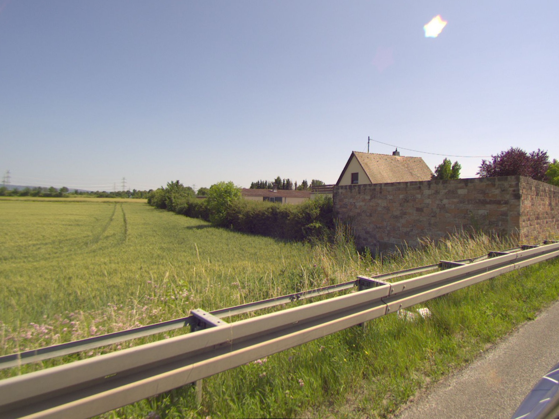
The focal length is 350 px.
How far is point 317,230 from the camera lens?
16906 millimetres

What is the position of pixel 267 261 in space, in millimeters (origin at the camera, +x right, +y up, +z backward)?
(-440, -1783, -12329)

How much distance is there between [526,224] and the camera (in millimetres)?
9818

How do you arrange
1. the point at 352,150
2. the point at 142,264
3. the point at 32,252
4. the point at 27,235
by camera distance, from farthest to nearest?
the point at 352,150, the point at 27,235, the point at 32,252, the point at 142,264

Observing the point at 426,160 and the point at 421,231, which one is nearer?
the point at 421,231

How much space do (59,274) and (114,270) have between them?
1335mm

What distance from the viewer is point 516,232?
382 inches

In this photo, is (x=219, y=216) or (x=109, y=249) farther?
(x=219, y=216)

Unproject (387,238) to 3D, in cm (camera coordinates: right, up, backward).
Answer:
(444, -115, -1436)

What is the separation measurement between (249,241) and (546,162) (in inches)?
1121

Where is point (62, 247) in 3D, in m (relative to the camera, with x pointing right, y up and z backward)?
(-11.55, -1.95, -18.33)

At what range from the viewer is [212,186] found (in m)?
30.4

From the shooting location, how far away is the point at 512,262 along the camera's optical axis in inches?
232

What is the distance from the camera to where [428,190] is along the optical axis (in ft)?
40.7

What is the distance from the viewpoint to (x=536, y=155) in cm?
3170

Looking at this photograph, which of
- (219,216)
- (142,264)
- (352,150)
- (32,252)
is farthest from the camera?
(352,150)

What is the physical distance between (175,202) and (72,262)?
5114cm

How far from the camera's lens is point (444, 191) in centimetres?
1328

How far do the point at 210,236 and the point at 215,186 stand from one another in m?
8.51

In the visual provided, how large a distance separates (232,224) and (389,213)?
55.6 feet

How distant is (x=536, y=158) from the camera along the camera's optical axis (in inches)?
1217

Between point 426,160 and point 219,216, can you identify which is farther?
point 426,160

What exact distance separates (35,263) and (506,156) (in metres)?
34.6
